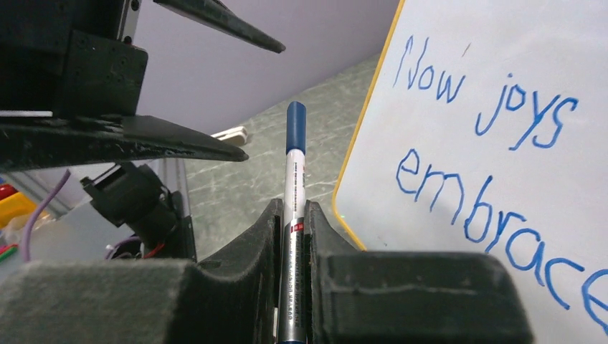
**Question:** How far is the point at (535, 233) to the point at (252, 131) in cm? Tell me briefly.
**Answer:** Best guess: 59.3 centimeters.

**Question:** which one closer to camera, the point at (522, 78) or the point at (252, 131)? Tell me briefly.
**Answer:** Going with the point at (522, 78).

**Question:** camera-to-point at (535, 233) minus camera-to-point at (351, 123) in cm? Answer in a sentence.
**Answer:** My estimate is -40.1 centimeters.

